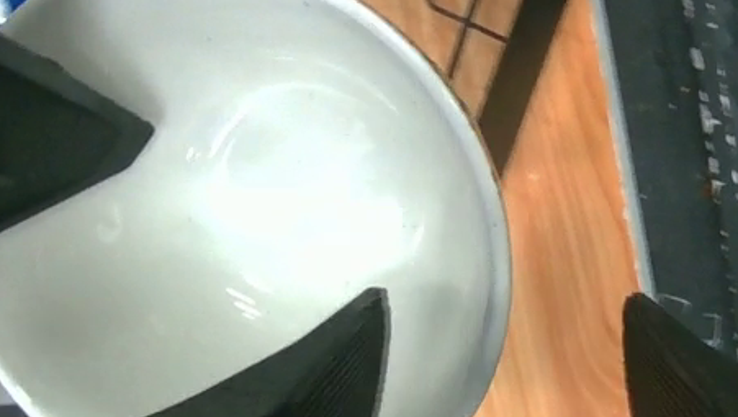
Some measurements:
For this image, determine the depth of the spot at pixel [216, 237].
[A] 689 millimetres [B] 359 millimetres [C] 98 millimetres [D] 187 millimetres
D
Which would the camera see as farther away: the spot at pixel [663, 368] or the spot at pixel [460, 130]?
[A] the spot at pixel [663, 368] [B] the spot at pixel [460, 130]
B
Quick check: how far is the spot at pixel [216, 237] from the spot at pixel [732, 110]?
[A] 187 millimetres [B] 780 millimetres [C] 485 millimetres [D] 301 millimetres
A
